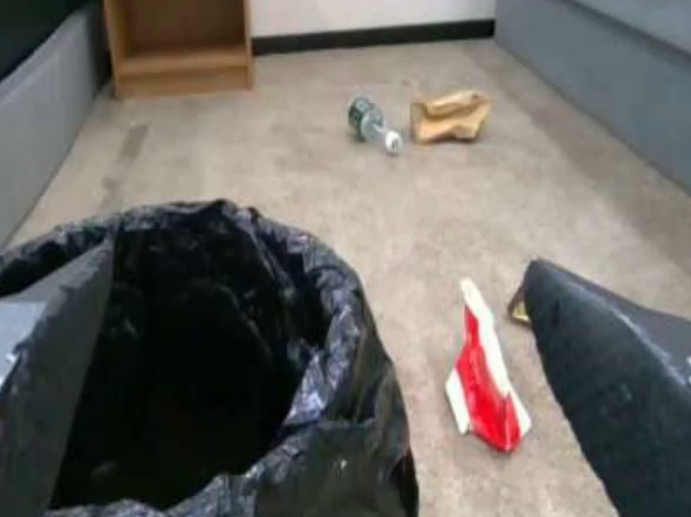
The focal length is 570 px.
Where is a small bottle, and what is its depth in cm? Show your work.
Position in the image: (364, 115)
Endpoints: (351, 102), (394, 155)
Span in pixels = √((394 - 351)² + (155 - 102)²) = 68 px
Actual span ≈ 14.7 cm
Depth = focal length × actual span / span in pixels = 570 × 14.7 / 68 = 123.2 cm
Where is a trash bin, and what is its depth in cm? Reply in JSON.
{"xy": [162, 454], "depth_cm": 44.5}
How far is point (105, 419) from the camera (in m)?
0.433
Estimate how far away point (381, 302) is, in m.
0.840
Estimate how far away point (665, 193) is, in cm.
104.0
